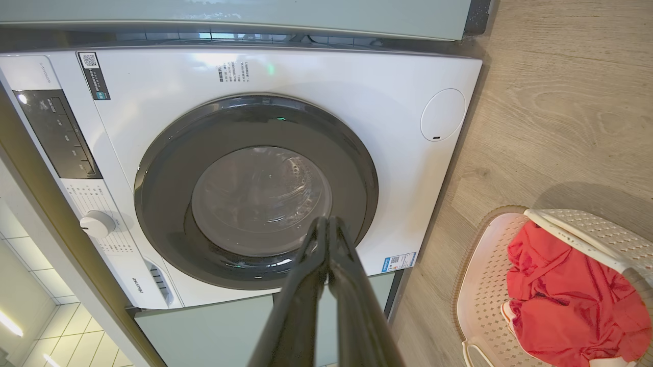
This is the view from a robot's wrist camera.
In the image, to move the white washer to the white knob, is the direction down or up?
down
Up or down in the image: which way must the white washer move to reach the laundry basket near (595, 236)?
down
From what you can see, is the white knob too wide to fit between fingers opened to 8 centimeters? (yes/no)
no
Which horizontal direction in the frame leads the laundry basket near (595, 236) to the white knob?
left
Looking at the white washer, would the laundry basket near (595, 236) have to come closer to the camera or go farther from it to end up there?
farther
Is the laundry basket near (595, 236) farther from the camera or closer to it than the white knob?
closer
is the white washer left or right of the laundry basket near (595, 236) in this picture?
left
